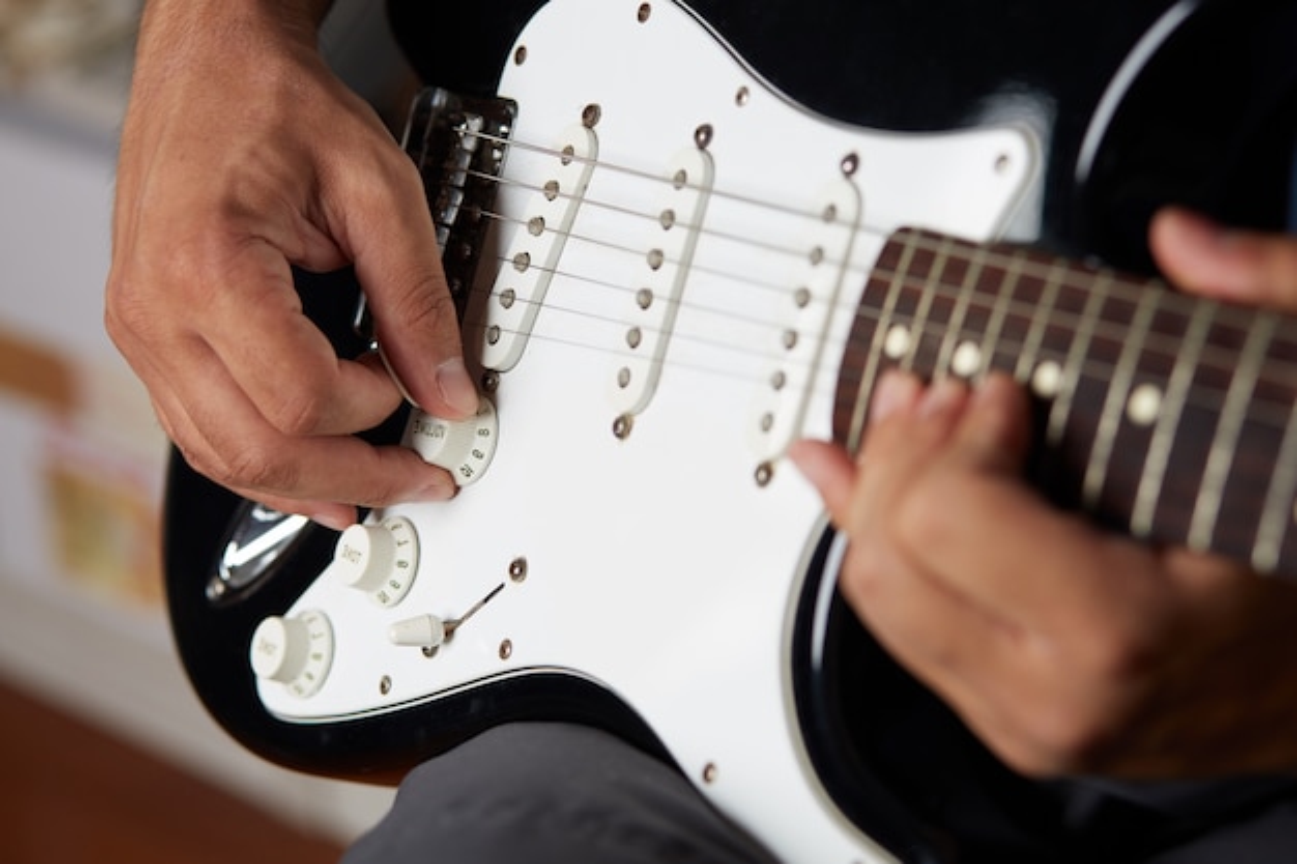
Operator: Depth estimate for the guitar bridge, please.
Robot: 676 mm
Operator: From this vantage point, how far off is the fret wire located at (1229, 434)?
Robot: 491 mm
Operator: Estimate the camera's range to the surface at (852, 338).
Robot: 556 mm
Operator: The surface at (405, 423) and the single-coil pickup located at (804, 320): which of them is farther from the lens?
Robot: The surface at (405, 423)
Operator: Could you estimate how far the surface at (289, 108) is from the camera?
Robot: 658 mm
